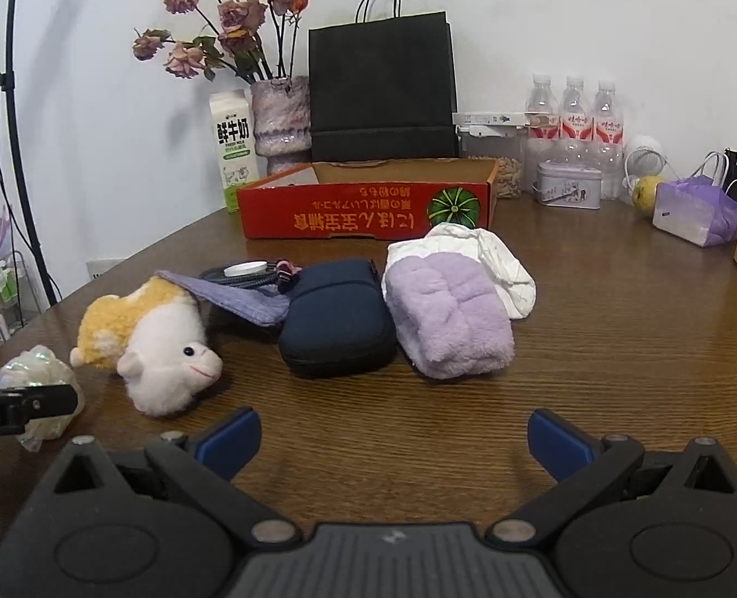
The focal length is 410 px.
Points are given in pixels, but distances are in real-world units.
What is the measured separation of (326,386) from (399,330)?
57mm

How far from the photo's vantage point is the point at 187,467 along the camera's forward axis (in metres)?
0.073

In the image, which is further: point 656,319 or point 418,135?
point 418,135

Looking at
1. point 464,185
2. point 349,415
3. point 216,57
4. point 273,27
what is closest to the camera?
point 349,415

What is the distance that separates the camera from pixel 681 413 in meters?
0.178

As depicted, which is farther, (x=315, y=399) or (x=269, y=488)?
(x=315, y=399)

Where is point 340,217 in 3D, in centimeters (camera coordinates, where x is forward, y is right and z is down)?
(48.6, -3.4, -9.8)

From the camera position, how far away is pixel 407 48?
580 millimetres

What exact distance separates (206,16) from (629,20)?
0.898 m

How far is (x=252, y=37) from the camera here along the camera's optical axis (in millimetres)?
573

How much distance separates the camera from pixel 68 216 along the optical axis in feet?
3.719

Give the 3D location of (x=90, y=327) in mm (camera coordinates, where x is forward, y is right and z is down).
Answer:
(250, -205, 19)

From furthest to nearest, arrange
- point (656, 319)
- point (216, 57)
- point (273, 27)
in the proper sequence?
point (273, 27), point (216, 57), point (656, 319)

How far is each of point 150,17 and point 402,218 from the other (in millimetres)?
936

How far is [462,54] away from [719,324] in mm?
637

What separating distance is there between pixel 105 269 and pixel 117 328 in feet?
3.823

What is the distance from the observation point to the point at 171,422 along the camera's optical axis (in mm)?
219

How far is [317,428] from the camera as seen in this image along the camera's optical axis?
0.689 feet

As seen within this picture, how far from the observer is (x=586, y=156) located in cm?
62.2

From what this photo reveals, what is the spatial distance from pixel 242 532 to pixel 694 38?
0.939 meters

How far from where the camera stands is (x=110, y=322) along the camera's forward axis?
0.821 ft

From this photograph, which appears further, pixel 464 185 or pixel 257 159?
pixel 257 159

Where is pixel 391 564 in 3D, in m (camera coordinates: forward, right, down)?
(0.047, 0.003, 0.036)
